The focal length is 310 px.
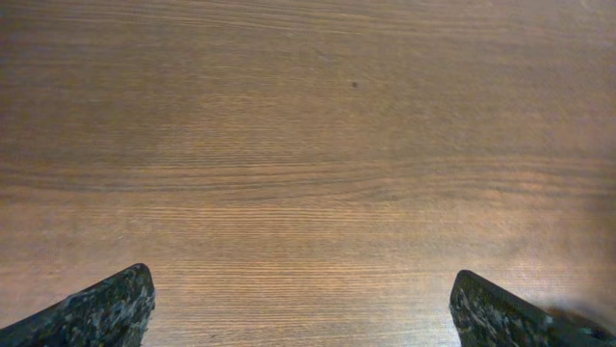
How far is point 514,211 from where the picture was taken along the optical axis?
0.945ft

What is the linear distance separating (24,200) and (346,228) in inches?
10.56

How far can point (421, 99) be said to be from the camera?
30.6cm

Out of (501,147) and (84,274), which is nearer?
(84,274)

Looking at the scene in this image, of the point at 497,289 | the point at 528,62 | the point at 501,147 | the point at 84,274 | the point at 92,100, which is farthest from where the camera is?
the point at 528,62

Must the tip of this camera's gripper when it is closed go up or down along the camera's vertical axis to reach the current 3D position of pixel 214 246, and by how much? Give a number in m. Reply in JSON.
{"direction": "down", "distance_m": 0.026}

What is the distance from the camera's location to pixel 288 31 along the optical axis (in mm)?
311

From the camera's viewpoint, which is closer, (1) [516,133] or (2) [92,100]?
(2) [92,100]

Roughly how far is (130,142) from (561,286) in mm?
403

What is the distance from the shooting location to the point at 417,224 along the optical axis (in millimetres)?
278

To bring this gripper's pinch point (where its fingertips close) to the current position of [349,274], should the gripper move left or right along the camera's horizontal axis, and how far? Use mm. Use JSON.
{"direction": "right", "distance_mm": 36}

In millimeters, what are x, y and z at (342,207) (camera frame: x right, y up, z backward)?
(29, -29, -275)

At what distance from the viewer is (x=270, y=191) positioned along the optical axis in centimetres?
27.3

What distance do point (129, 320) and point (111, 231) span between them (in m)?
0.21

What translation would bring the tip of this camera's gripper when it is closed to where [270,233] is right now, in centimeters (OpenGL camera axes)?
(-3.1, -1.7, -17.0)

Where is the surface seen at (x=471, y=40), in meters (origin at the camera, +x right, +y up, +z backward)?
(0.171, 0.141, -0.327)

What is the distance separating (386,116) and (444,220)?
0.359 ft

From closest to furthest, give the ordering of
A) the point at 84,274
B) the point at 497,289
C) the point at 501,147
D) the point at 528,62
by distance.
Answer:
the point at 497,289
the point at 84,274
the point at 501,147
the point at 528,62

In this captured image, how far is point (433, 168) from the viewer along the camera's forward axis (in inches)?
11.45

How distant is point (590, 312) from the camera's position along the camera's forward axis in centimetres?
27.3

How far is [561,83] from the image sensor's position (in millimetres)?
324

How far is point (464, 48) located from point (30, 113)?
41.7 centimetres

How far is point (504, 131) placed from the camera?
306 millimetres

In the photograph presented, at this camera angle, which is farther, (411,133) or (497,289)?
(411,133)

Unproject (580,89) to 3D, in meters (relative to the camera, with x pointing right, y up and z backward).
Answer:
(0.286, 0.089, -0.324)

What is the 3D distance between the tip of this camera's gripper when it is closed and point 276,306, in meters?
0.18

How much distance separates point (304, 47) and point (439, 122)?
151 millimetres
